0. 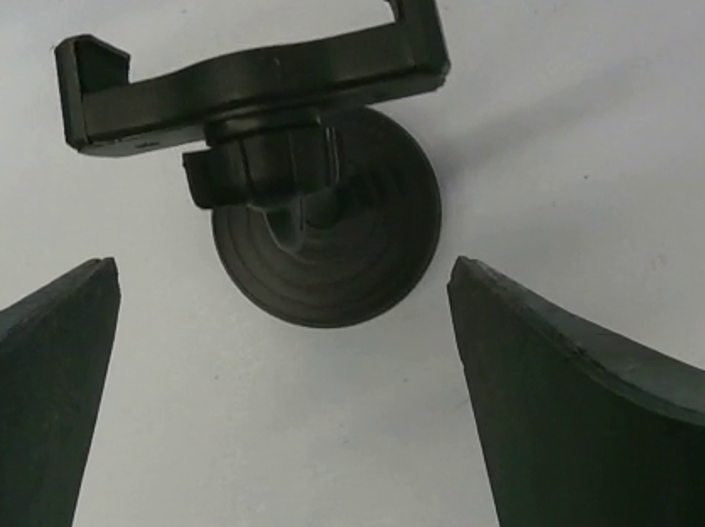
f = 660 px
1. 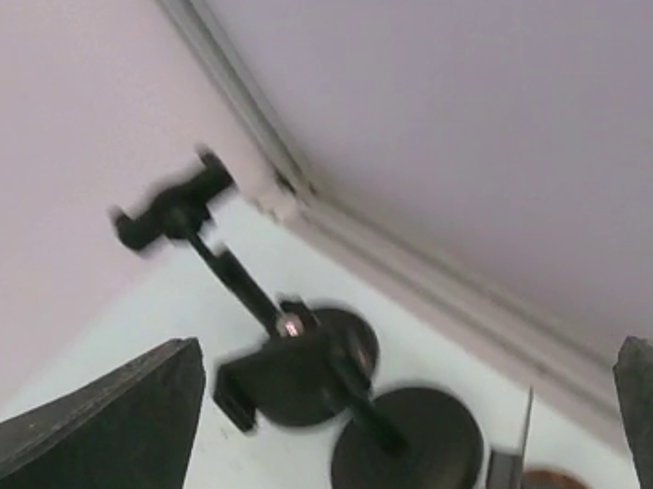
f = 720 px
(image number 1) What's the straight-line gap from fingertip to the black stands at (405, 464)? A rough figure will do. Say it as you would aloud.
thirty-five centimetres
